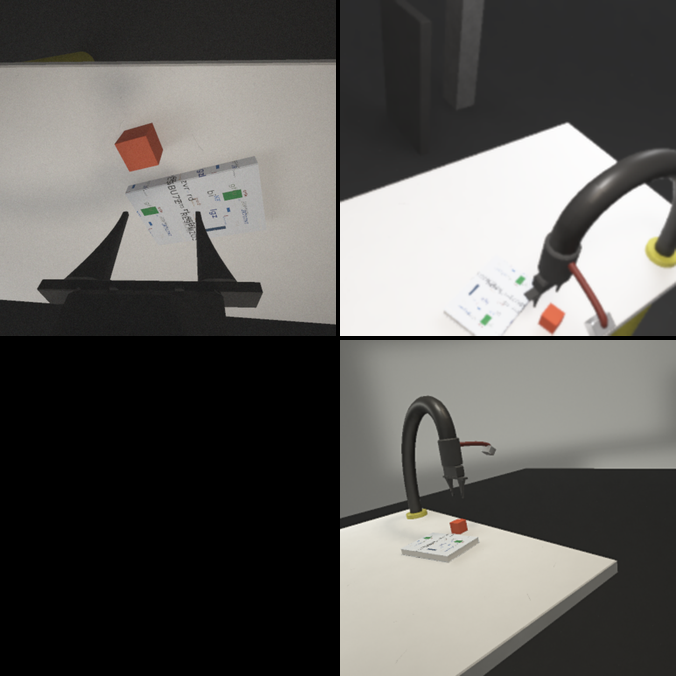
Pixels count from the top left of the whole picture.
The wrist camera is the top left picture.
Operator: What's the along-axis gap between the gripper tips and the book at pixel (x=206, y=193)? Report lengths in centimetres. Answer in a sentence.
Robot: Counting only the direction the gripper points, the book at pixel (x=206, y=193) is ahead of the jaw tips by 10.5cm.
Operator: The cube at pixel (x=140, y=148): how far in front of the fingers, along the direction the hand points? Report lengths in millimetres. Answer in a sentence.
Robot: The fingertips would draw level with the cube at pixel (x=140, y=148) after a forward move of 87mm.
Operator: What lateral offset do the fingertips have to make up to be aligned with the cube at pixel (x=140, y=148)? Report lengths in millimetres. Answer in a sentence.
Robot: To be in line with the cube at pixel (x=140, y=148), the fingertips should slide 33mm left.
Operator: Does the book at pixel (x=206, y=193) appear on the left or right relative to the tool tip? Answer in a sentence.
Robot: To center on the book at pixel (x=206, y=193), the arm must translate right.
